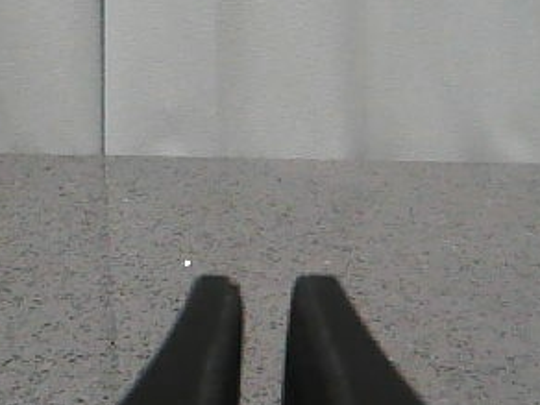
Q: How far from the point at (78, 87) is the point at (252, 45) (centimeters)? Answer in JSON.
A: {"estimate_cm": 13.0}
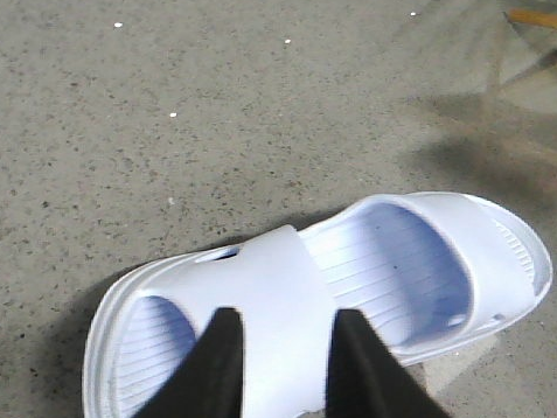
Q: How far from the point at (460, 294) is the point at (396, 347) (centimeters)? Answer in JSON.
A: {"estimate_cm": 4.5}
